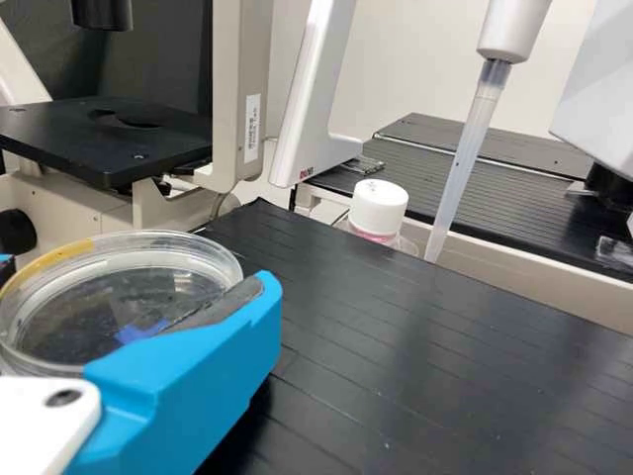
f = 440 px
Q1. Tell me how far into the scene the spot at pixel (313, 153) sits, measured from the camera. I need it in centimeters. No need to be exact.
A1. 38 cm

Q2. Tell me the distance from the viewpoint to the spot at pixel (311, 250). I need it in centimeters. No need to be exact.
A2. 27 cm

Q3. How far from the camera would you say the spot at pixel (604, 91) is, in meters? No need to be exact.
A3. 0.41 m

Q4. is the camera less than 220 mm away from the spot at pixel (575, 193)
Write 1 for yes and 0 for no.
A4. 0

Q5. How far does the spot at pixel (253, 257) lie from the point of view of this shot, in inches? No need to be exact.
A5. 10 in

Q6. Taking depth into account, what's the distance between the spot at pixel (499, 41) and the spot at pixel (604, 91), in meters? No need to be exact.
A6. 0.21 m

